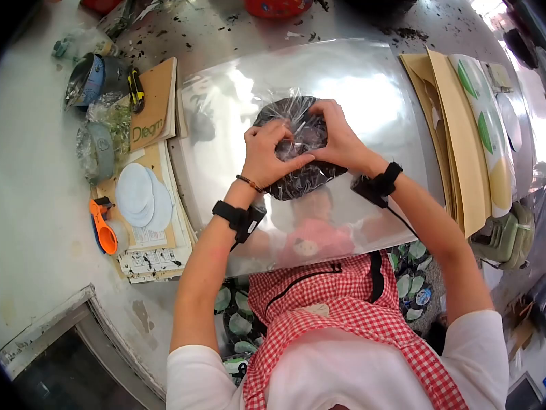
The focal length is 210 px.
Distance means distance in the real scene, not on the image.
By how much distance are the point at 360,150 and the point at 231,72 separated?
1.008ft

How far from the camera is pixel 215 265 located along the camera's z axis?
298 millimetres

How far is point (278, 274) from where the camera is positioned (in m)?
0.499

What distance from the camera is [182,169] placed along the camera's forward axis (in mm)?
424

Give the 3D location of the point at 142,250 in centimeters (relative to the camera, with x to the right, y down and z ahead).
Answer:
(-34.8, 11.6, 46.8)

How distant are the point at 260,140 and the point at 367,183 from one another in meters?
0.194

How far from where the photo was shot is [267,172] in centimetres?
33.5

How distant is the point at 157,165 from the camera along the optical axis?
1.370 ft

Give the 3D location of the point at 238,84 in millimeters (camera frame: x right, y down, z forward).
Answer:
(-74, -246, 373)

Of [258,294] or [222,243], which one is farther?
[258,294]

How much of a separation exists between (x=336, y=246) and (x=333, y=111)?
32.8cm

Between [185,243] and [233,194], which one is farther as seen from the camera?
[185,243]

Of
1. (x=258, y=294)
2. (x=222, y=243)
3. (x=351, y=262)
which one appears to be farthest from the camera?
(x=258, y=294)

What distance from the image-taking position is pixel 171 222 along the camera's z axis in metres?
0.430

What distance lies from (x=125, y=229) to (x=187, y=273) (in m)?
0.333

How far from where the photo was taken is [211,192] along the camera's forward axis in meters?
0.429

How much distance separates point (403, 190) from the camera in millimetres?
273

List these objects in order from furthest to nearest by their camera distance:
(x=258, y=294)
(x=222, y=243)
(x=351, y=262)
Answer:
(x=258, y=294) > (x=351, y=262) > (x=222, y=243)

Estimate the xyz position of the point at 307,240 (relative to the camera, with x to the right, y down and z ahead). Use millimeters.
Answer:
(90, 92, 537)

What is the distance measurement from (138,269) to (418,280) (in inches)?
54.25

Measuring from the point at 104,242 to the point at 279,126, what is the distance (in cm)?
54.3

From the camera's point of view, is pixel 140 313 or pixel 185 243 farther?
pixel 140 313

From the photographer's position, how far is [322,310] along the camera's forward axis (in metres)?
0.287
